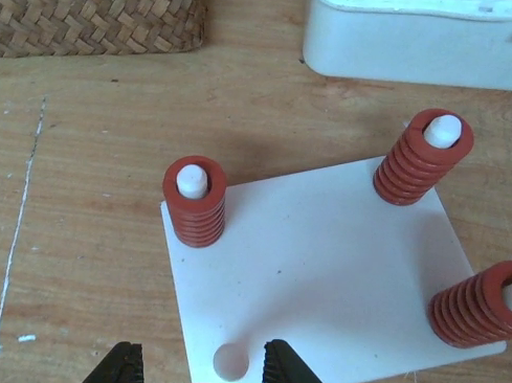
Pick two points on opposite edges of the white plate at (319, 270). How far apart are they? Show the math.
Physical size: about 16.0 cm
Opposite edges: (178, 309), (463, 250)
Size in the image = sqrt((463 - 178)^2 + (309 - 250)^2) = 291 px
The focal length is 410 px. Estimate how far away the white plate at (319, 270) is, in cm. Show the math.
Distance = focal length * physical size / size in the image = 410 * 16.0 / 291 = 22.5 cm
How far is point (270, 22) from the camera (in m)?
0.31
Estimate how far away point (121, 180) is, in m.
0.27
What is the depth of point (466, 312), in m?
0.18
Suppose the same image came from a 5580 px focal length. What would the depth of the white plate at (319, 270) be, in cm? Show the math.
Distance = focal length * physical size / size in the image = 5580 * 16.0 / 291 = 306.8 cm
